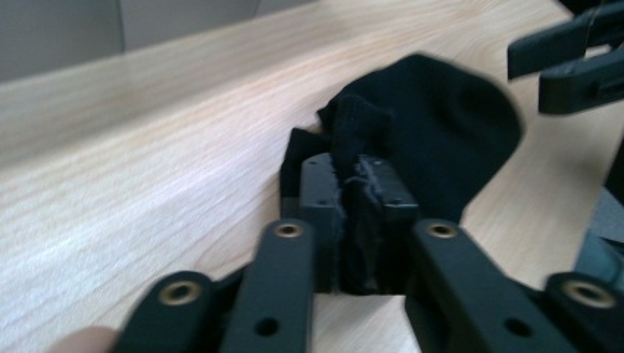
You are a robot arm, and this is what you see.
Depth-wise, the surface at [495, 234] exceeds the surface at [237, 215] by 0.05 m.
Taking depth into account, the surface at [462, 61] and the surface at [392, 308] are 0.21 m apart.
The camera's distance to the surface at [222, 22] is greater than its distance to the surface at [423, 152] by 0.02 m.
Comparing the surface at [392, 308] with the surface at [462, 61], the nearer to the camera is the surface at [392, 308].
